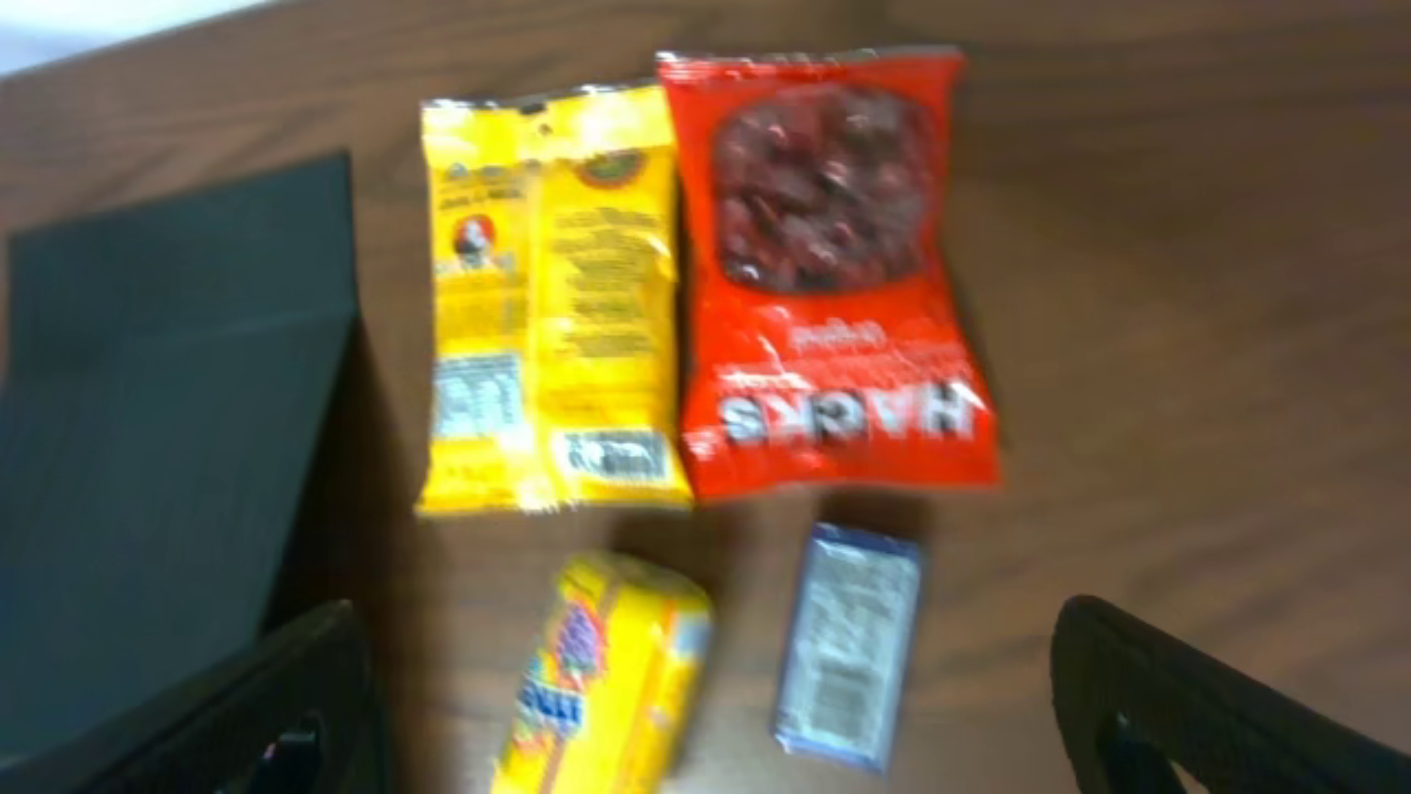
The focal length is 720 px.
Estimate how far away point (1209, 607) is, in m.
0.241
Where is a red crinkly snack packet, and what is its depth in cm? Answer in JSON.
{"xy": [841, 395], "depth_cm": 25.4}
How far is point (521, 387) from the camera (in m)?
0.269
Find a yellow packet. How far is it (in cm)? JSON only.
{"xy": [552, 168], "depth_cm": 28.6}
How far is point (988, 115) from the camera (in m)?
0.276
